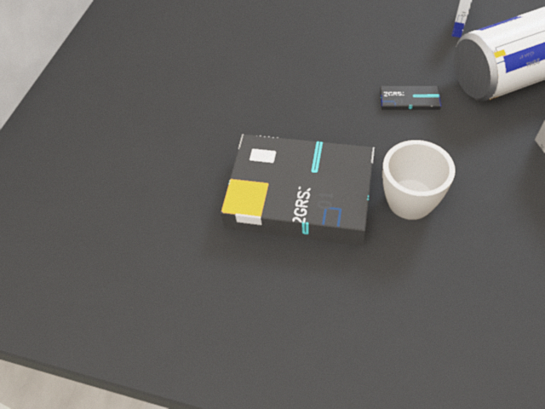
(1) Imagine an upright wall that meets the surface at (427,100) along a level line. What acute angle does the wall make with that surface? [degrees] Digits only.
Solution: 88
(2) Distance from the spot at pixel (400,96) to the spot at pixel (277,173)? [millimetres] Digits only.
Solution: 161
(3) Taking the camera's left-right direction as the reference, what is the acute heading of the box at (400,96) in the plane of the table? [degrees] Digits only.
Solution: 3
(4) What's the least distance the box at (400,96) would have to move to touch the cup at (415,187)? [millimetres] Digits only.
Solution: 84
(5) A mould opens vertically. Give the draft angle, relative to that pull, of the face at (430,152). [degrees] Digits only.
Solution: 4
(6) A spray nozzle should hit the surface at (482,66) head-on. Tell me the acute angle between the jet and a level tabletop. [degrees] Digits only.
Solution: 0
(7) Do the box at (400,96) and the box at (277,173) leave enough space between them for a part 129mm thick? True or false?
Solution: false
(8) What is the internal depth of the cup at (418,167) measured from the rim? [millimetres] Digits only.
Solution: 41
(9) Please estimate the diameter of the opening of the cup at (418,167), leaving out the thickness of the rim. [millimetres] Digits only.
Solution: 49
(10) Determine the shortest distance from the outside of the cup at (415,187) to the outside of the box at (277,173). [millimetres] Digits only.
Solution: 11
